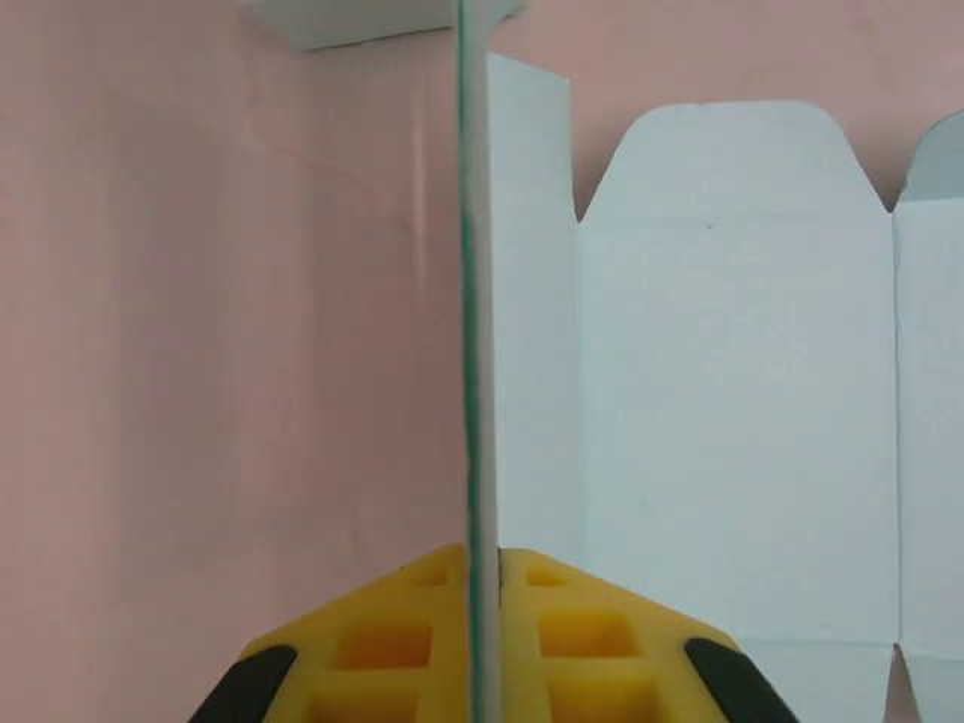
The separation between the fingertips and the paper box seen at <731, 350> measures 14.0 cm.
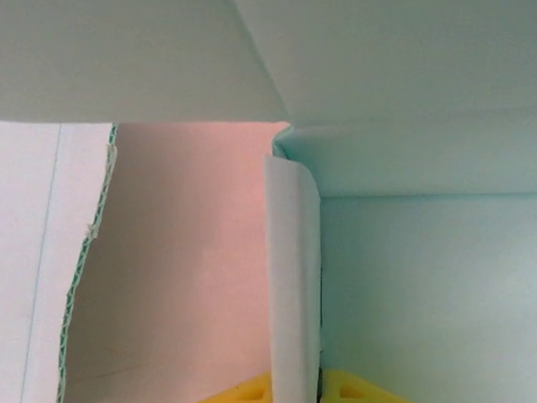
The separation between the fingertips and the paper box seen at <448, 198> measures 5.7 cm.
